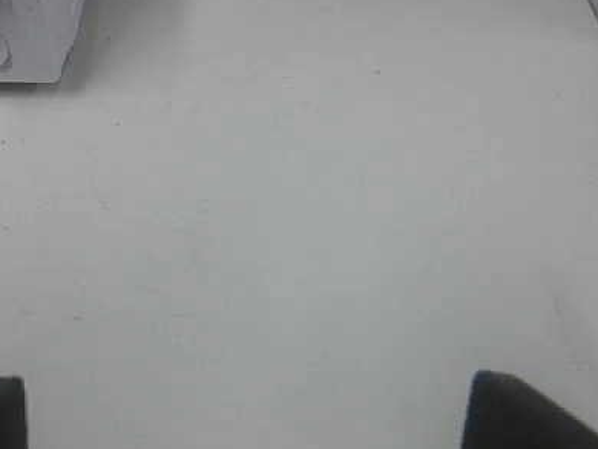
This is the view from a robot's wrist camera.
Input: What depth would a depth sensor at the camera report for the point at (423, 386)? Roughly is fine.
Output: 398 mm
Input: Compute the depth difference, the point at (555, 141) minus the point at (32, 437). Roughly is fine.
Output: 158 mm
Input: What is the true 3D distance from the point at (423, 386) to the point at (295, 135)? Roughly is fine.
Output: 197 mm
